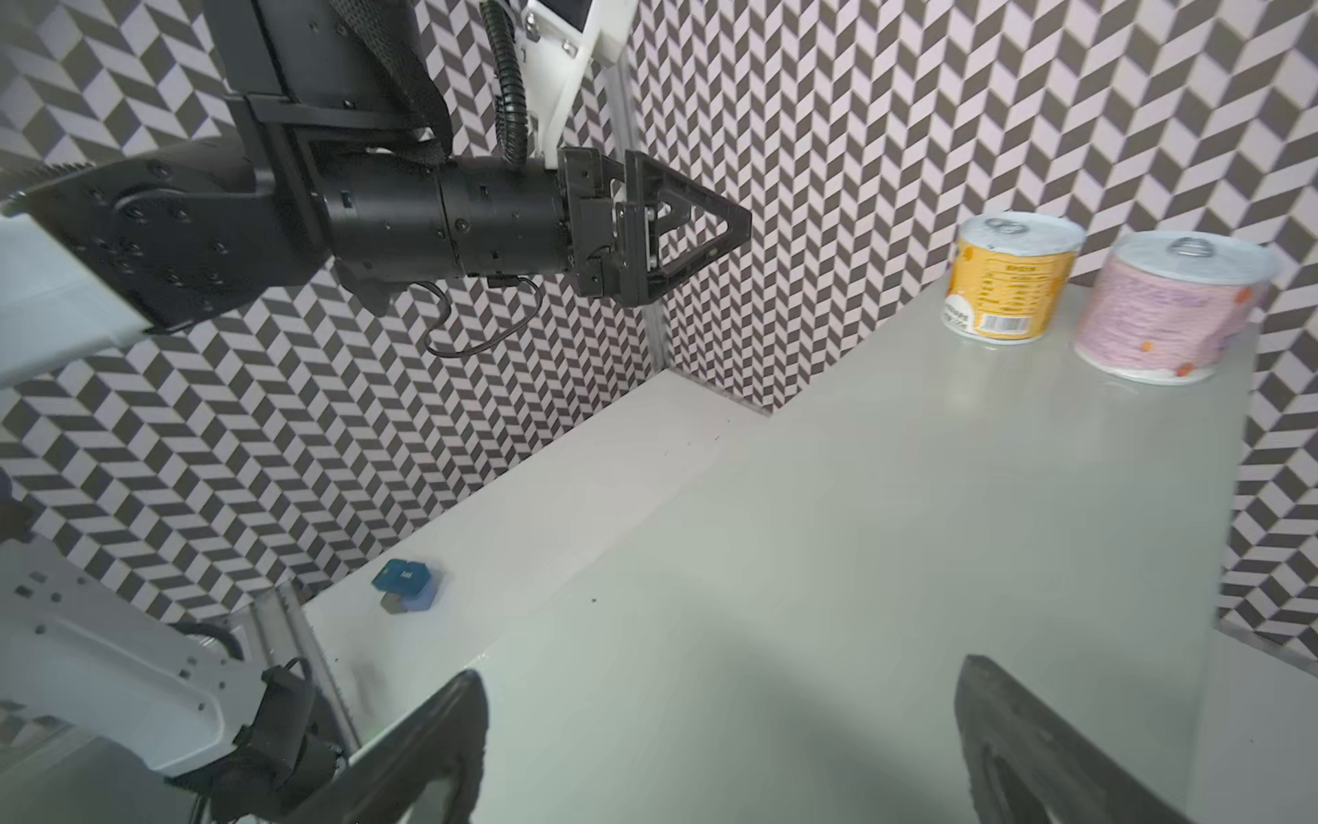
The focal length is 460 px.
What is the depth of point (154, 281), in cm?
19.8
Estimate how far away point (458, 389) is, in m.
0.74
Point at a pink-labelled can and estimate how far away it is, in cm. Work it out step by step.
Position in the image: (1178, 287)
Edges: (1143, 382), (1204, 233)
Size in pixels = √((1204 − 1143)² + (382 − 233)²) = 161 px
Actual size ≈ 9.2 cm
Depth = focal length × actual size / size in pixels = 460 × 9.2 / 161 = 26.3 cm
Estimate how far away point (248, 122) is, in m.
0.19
